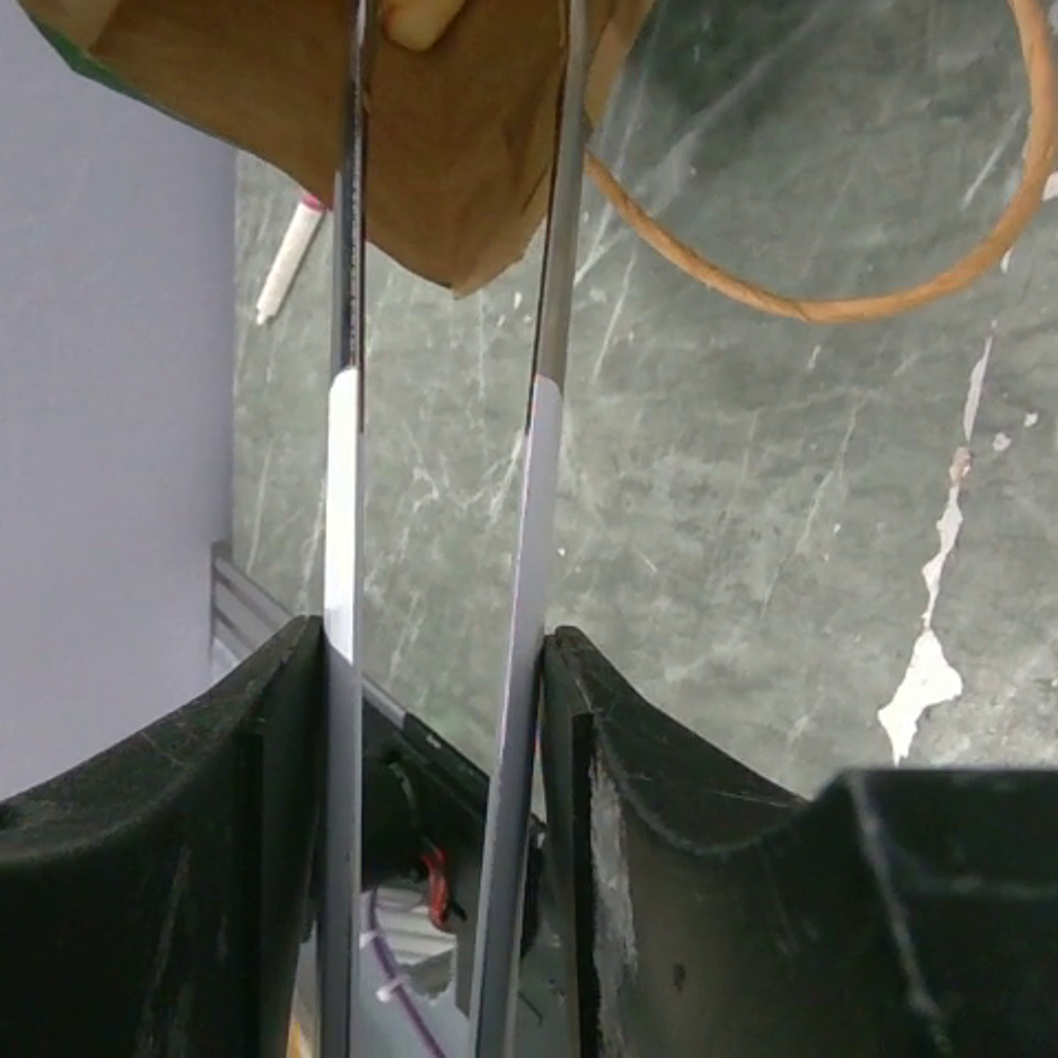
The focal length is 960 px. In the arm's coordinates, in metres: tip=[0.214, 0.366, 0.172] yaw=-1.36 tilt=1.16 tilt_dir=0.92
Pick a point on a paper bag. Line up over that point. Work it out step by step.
Paper bag: pixel (234, 65)
Where the gripper would land: (994, 562)
Gap right in the image ~ -0.107 m
Gap up in the image ~ 0.121 m
Image right, in the arm's axes = (cos(yaw), sin(yaw)) = (cos(-1.36), sin(-1.36)) = (0.209, -0.978)
Image up, in the arm's axes = (-sin(yaw), cos(yaw)) = (0.978, 0.209)
Move = gap right * image right + gap up * image up = -0.107 * (0.209, -0.978) + 0.121 * (0.978, 0.209) = (0.096, 0.130) m
Target = tip + move = (0.214, 0.366) + (0.096, 0.130) = (0.310, 0.496) m
Length of the move = sqrt(0.096**2 + 0.130**2) = 0.162 m
Lined up before moving (within 0.02 m)? 0.162 >= 0.02, so no
